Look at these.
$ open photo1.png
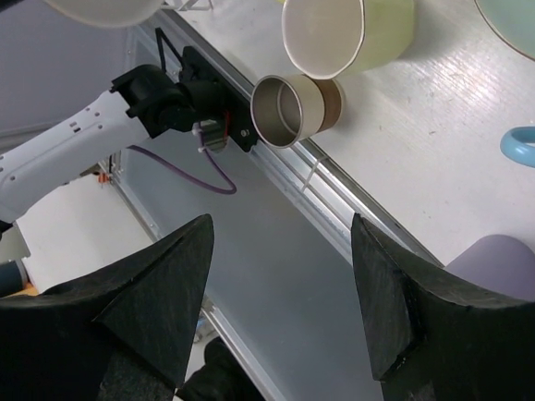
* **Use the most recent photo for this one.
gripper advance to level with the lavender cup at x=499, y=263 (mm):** 54
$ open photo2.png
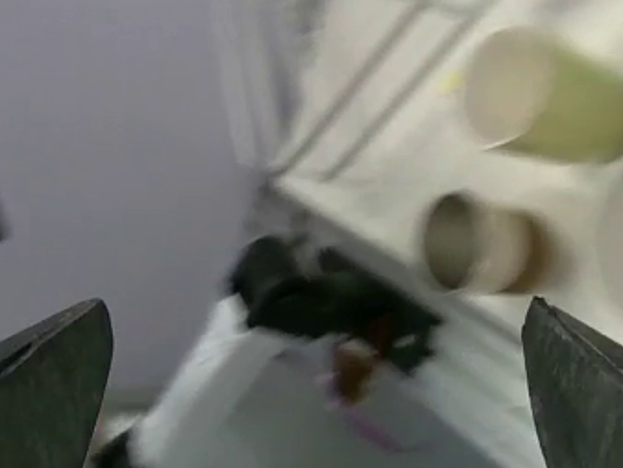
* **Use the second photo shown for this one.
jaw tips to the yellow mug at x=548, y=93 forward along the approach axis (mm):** 269
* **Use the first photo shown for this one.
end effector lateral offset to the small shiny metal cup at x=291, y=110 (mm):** right: 1
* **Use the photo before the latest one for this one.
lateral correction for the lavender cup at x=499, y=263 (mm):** right: 173
